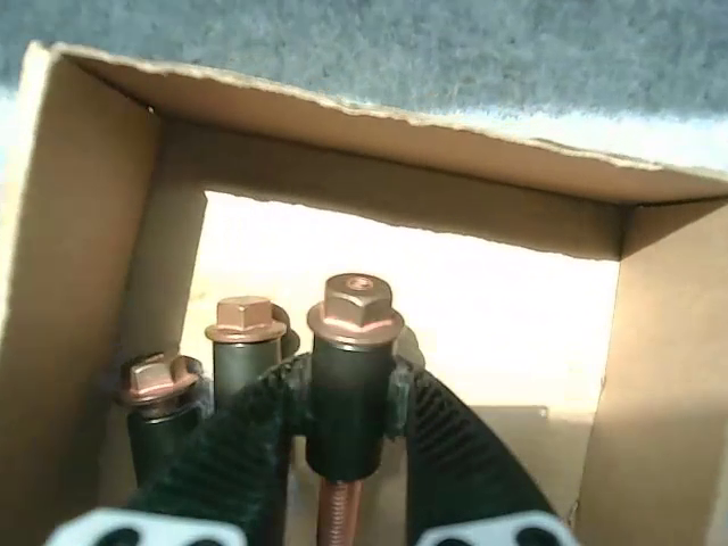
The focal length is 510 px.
Of the spot at pixel column 39, row 313 and the box at column 375, row 148, the more distant from the viewpoint is the box at column 375, row 148.
Of the spot at pixel column 94, row 441 and the spot at pixel column 63, row 353, the one farther from the camera is the spot at pixel column 94, row 441.
Of the spot at pixel column 408, row 148 and the spot at pixel column 207, row 511, the camera is farther from the spot at pixel column 408, row 148.
The distance between the camera and the spot at pixel column 621, row 250 comes out to 15.5 cm.
The spot at pixel column 258, row 138 has a depth from the camera of 14.7 cm.
